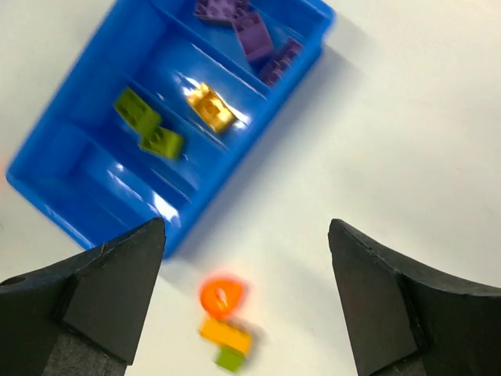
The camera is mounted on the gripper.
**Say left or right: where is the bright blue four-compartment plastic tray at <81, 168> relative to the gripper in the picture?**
Left

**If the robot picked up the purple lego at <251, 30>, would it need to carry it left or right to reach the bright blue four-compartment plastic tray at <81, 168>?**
Left

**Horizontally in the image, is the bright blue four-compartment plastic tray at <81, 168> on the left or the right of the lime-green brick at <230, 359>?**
Left

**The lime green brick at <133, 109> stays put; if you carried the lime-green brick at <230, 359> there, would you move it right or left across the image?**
Left

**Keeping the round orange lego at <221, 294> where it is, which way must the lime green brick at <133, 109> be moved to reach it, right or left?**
Right

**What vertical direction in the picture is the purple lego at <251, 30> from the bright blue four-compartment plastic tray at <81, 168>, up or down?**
Up

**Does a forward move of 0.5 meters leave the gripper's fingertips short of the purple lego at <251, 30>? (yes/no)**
No

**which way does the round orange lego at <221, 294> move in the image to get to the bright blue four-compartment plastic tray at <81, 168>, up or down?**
Up

